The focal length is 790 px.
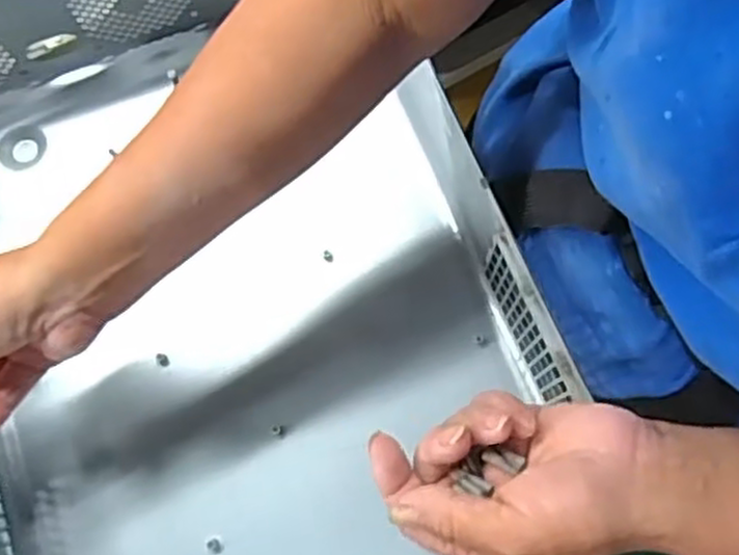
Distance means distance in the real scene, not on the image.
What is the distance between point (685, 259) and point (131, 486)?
36.3 centimetres

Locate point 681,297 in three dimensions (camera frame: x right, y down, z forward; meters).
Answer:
(0.120, 0.007, 0.297)

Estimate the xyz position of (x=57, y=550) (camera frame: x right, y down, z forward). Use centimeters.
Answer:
(-18.0, 15.6, 48.6)

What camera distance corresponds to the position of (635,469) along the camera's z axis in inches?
12.37

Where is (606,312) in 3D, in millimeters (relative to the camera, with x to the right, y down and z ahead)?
(123, 16, 402)

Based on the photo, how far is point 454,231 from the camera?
52.8cm

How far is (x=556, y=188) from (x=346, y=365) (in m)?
0.18

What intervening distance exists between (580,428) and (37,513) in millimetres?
333

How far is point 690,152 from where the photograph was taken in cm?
23.4

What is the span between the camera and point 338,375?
1.654ft

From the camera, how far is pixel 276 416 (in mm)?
501

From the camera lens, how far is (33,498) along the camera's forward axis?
19.40 inches

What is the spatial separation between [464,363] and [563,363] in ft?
0.36

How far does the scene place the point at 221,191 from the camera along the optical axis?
1.146ft

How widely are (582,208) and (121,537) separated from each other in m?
0.33

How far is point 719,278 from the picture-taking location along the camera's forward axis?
256 mm

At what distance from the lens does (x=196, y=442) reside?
500 mm

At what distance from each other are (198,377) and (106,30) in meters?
0.25
